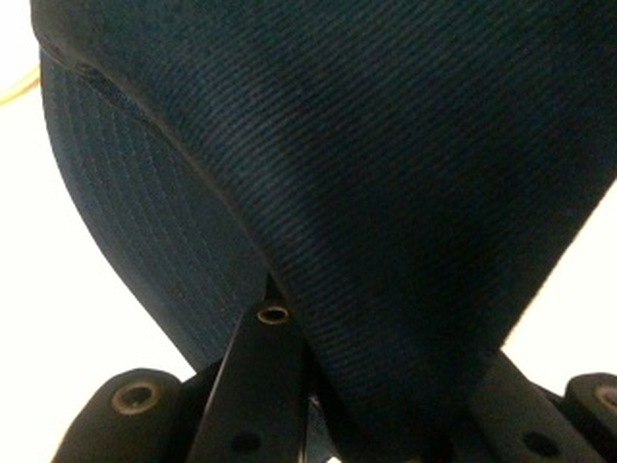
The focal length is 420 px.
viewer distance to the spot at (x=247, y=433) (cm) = 5
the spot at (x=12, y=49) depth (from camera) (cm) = 19
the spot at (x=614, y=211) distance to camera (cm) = 21
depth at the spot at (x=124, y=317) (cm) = 21
